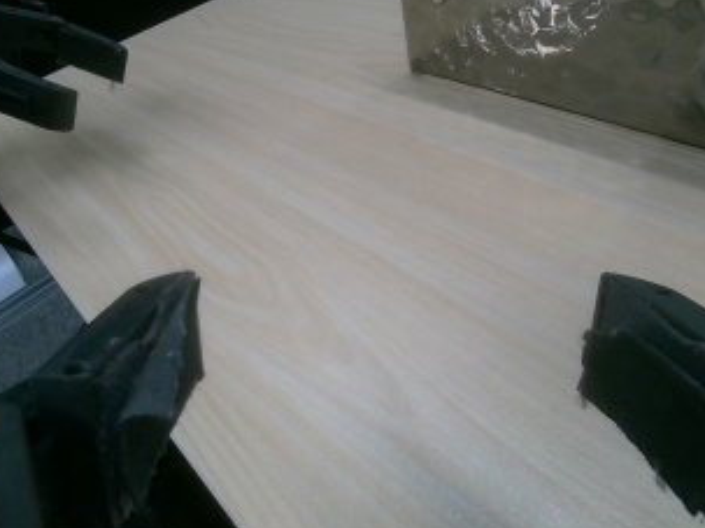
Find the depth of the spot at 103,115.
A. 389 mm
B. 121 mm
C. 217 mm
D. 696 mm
A. 389 mm
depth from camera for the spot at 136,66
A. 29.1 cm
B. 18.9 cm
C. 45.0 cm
C. 45.0 cm
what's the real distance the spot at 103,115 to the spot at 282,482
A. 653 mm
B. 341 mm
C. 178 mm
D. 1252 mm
B. 341 mm
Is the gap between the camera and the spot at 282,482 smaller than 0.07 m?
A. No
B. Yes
A. No
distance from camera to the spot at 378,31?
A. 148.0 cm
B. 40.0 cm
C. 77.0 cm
B. 40.0 cm
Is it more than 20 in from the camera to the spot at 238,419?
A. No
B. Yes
A. No
